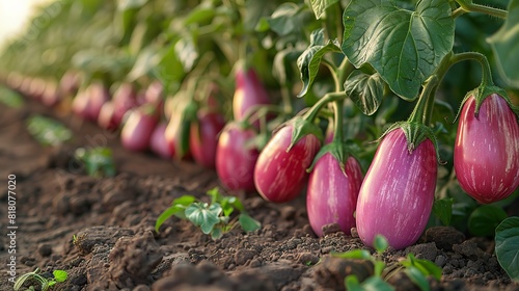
[request] What's the range from the camera to the green calyx seen at (414, 135)? Report lengths in mm. Answer in JSON.
[reply] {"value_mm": 1055}
[request] Give me the direct distance from the green leaf seen at (315, 57) to the plant stem seen at (425, 103). Report lengths in mm. Answer in JSON.
[reply] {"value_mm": 132}
[request] Please verify whether the lens is less than 3000 millimetres from the spot at pixel (252, 231). Answer in JSON.
[reply] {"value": true}
